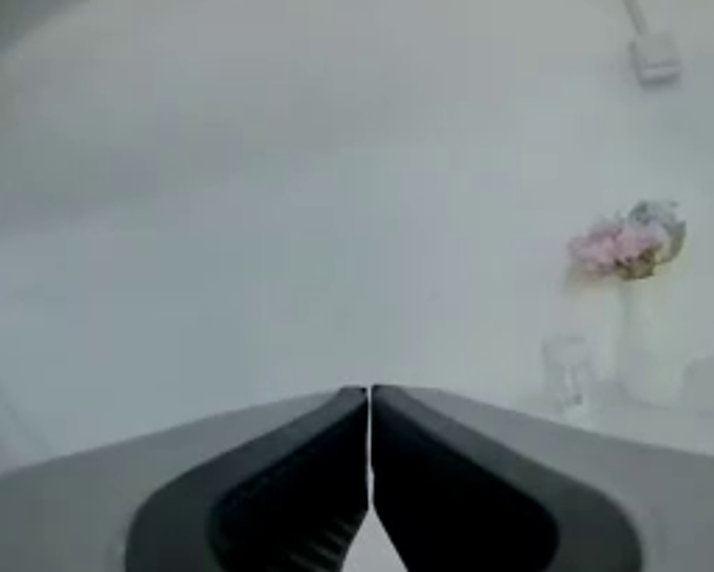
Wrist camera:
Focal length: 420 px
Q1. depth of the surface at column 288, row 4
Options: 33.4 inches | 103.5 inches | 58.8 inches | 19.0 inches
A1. 33.4 inches

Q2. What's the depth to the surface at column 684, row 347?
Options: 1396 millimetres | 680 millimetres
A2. 680 millimetres

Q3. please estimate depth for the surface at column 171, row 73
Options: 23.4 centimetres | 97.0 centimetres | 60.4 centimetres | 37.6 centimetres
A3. 97.0 centimetres

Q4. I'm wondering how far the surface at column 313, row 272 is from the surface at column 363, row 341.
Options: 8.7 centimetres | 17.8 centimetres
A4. 17.8 centimetres

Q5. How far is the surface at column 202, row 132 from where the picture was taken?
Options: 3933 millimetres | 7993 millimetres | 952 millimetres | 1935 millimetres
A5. 952 millimetres

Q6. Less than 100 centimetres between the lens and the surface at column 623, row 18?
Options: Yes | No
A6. Yes

